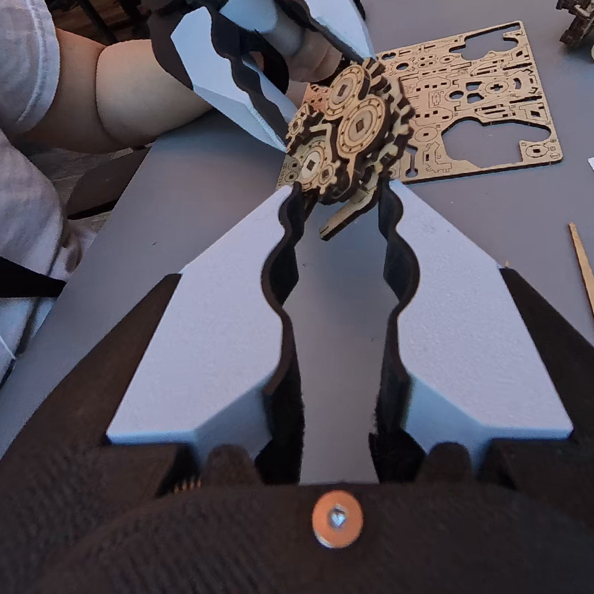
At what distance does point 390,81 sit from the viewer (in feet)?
0.405

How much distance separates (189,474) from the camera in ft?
0.234

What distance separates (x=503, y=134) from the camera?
240 mm

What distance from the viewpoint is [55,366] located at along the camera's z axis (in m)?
0.289

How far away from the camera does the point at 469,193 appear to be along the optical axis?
0.752 ft

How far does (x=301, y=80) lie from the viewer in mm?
240

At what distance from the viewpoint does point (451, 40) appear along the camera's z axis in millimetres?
310

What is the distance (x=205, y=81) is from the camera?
0.179 metres

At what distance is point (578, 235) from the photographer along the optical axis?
19.0cm

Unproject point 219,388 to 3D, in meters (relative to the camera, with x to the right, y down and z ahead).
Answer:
(-0.012, 0.013, 0.075)
